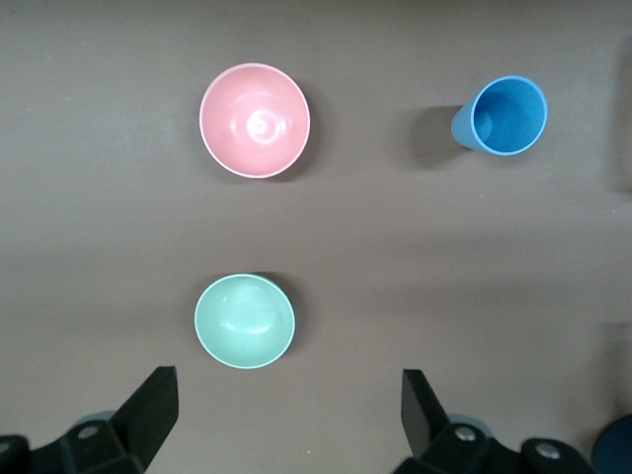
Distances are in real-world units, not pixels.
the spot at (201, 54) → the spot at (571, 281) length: 61 centimetres
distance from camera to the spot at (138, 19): 49 centimetres
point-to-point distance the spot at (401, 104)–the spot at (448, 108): 6 centimetres
